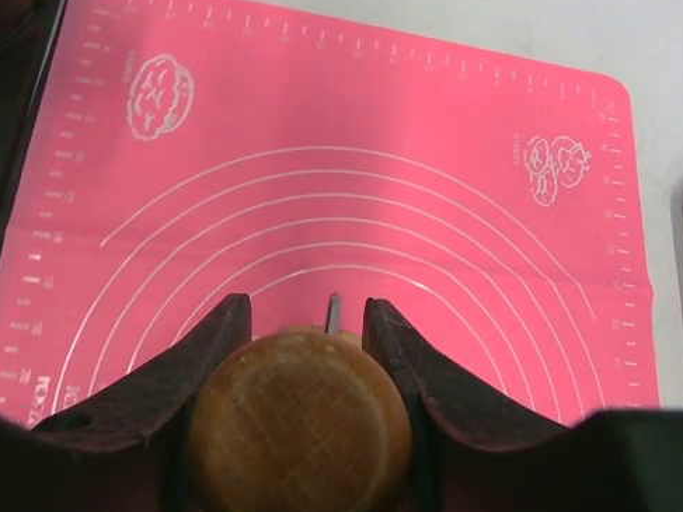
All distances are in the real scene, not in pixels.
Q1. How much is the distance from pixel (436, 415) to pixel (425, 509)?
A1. 12 mm

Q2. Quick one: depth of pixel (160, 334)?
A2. 251 mm

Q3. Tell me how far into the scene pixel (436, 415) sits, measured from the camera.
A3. 79 mm

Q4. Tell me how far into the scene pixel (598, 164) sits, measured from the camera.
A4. 329 mm

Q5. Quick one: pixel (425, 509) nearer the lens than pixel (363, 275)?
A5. yes

